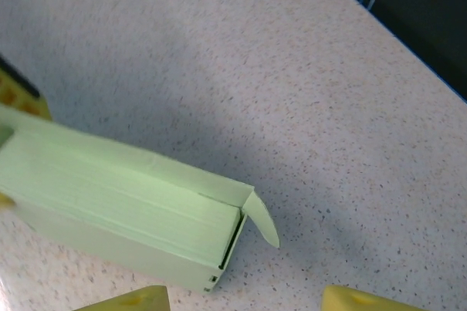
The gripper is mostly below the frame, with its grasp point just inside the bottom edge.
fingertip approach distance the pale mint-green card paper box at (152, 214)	8 cm
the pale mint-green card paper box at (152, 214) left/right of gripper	Left
